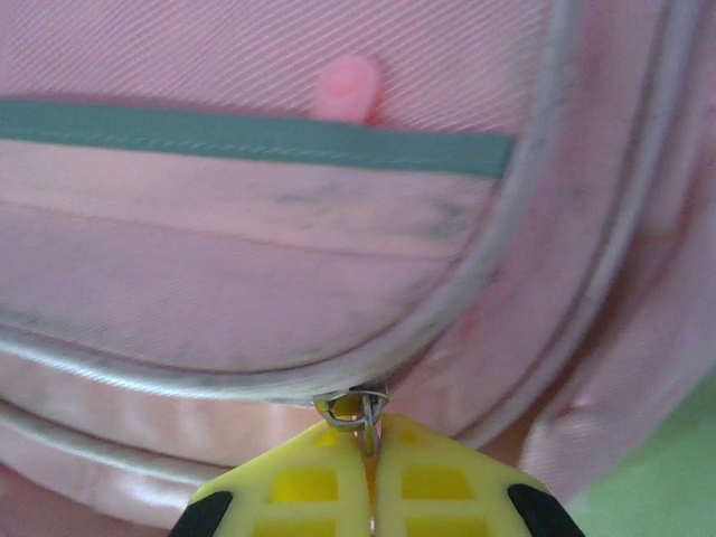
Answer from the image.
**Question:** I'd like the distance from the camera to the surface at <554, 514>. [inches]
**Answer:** Roughly 2.2 inches

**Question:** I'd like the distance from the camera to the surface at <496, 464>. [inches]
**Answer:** Roughly 2.7 inches

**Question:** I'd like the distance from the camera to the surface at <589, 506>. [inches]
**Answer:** Roughly 5.9 inches

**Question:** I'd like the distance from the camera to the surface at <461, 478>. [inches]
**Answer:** Roughly 2.7 inches

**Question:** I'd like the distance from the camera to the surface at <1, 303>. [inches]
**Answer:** Roughly 4.1 inches

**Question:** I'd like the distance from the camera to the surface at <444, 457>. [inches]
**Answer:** Roughly 2.9 inches

